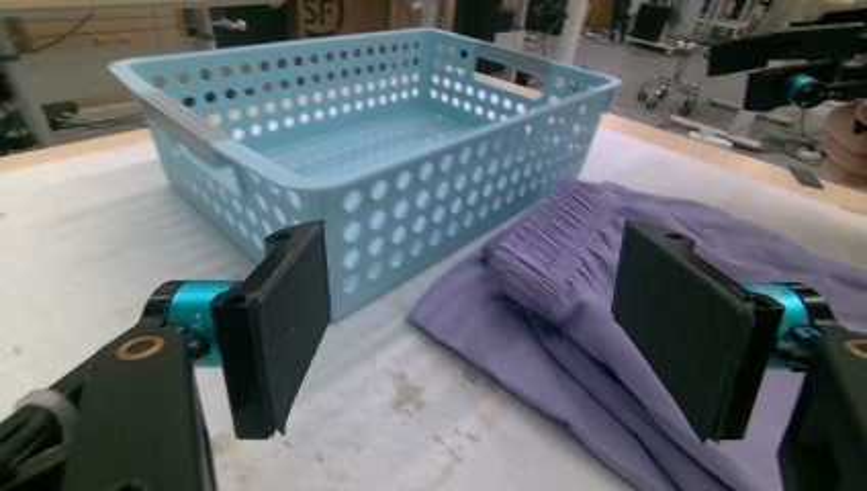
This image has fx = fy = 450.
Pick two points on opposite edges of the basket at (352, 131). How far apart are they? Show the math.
Actual size ≈ 29.7 cm
Opposite edges: (183, 194), (585, 149)
Apparent size = sqrt((585 - 183)^2 + (194 - 149)^2) = 405 px
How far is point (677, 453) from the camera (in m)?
0.17
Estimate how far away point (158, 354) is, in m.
0.06
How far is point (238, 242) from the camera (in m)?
0.26
